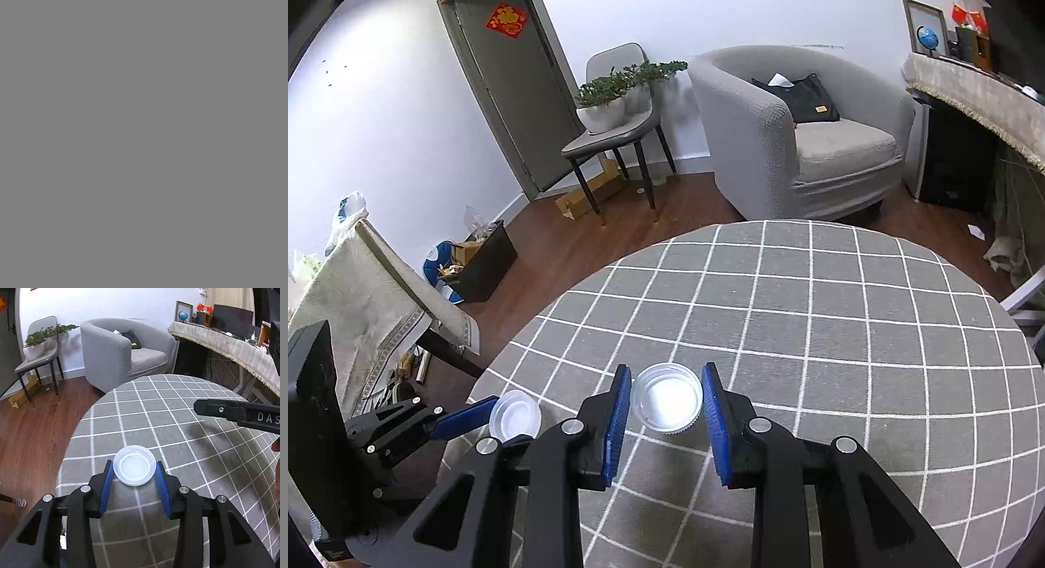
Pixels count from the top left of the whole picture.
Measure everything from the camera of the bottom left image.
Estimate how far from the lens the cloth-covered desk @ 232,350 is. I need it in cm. The camera is 66.4cm from the cloth-covered desk @ 232,350.
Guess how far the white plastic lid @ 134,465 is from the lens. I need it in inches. Roughly 5.0in.
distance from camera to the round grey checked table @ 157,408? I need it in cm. That's 21.2cm.
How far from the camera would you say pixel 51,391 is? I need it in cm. I'd estimate 115.7cm.
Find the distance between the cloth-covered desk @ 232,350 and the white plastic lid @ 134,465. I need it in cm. Straight line: 106.0cm.
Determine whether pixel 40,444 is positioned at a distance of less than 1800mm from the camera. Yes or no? yes
